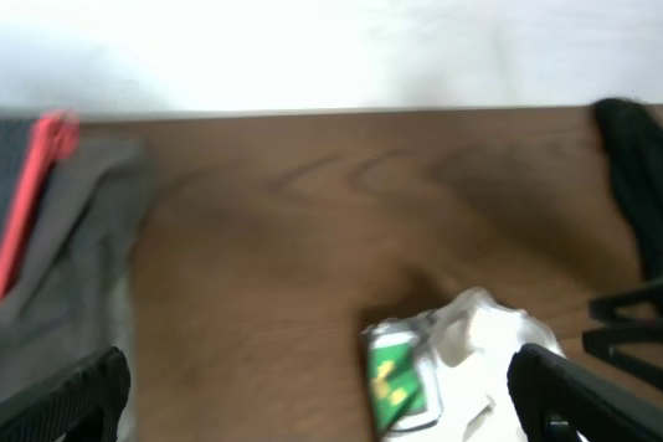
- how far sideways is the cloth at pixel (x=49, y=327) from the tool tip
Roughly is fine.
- left 174 mm
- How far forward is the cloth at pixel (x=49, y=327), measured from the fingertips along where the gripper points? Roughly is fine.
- 130 mm
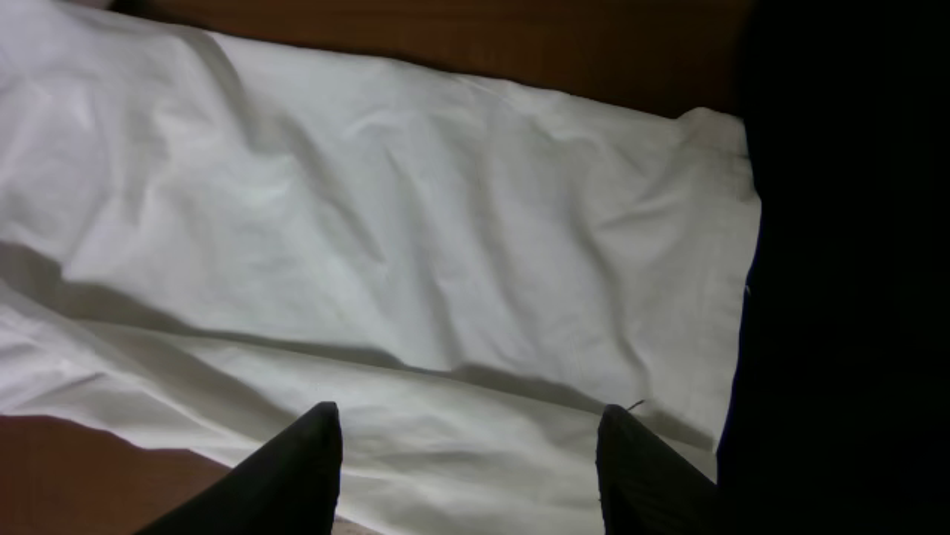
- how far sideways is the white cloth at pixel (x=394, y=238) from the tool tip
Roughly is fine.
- left 46 mm
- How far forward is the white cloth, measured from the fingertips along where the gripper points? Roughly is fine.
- 193 mm
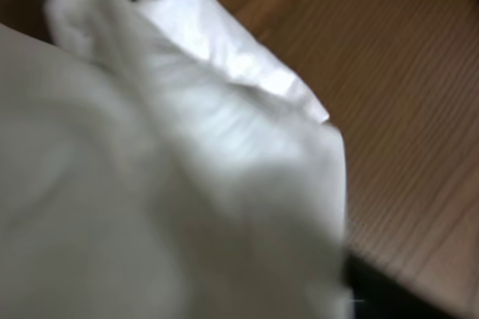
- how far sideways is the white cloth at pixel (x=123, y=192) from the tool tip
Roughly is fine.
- left 44 mm
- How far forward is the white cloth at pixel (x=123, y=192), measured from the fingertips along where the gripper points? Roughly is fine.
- 61 mm
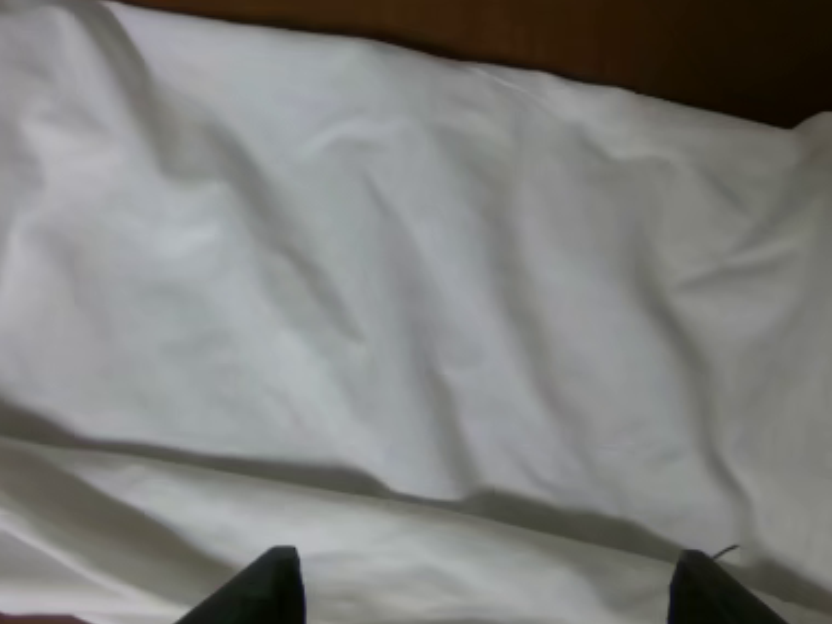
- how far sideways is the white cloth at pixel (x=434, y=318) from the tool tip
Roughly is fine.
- left 22 mm
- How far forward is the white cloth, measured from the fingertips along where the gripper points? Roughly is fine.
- 187 mm
